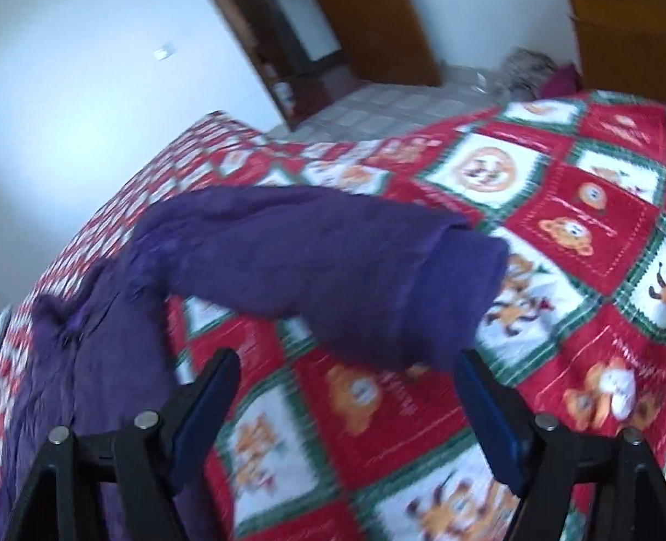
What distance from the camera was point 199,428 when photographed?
7.5cm

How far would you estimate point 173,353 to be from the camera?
303 millimetres

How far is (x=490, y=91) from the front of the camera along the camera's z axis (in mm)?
1460

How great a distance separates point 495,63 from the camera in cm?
141.8

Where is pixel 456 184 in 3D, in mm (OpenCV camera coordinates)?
(104, -72, 264)

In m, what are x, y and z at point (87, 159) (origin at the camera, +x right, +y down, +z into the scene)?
(-1.681, -0.748, 1.740)

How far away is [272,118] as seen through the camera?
2.262 meters

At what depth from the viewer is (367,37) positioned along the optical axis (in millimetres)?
2027

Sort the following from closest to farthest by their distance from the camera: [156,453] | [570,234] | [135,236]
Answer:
1. [156,453]
2. [570,234]
3. [135,236]

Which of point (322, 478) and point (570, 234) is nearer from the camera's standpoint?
point (322, 478)

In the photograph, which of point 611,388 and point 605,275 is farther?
point 605,275

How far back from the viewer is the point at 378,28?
1.848 metres

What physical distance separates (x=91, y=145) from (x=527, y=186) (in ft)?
8.041

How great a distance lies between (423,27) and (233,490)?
2.171m

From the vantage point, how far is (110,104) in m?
1.657

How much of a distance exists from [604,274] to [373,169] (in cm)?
23.7

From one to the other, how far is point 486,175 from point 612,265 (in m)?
0.132

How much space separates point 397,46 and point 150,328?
7.464 ft

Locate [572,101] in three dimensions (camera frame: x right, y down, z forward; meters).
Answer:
(0.270, -0.191, 0.272)

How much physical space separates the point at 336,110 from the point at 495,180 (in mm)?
2327

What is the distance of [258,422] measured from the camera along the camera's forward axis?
210 millimetres

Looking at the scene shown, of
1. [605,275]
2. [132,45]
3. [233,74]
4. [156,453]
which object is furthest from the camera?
[233,74]

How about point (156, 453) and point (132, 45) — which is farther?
point (132, 45)
